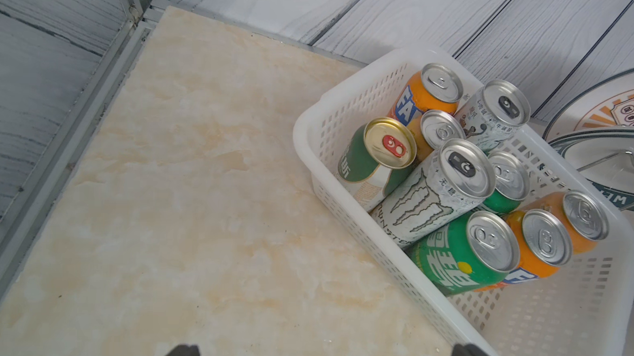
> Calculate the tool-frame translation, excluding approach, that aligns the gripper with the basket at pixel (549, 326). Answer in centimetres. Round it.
right by 24 cm, down by 15 cm
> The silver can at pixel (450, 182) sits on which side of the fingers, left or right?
right
